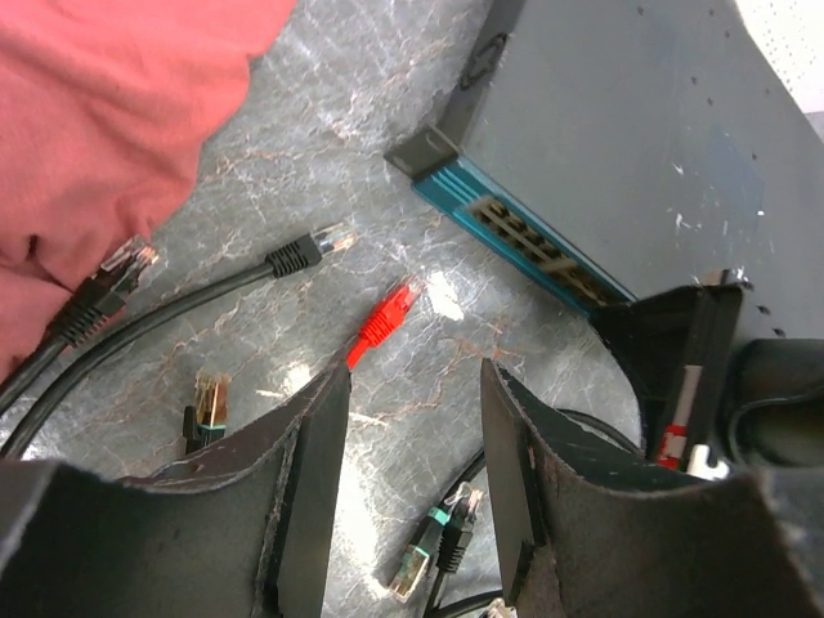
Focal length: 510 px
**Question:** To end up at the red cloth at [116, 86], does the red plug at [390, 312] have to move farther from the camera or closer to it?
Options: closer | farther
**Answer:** closer

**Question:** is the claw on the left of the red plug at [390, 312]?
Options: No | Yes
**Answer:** No

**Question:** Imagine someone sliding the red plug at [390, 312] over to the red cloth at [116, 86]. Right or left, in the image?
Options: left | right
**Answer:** left

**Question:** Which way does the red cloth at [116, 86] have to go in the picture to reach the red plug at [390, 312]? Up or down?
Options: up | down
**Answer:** down

